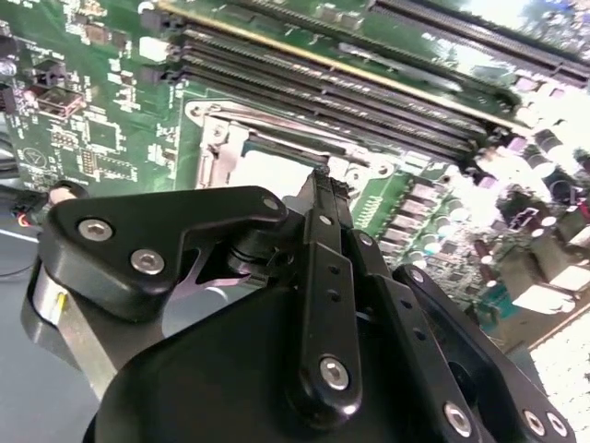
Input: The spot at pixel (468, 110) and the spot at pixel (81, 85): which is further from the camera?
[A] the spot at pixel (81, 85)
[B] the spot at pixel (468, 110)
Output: A
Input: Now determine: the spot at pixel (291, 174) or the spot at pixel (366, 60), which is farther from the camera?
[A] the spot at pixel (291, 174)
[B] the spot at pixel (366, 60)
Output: A
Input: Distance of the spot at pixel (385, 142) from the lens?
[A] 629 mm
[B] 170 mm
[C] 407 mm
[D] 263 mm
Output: B
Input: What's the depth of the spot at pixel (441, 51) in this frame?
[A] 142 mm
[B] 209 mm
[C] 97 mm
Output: A
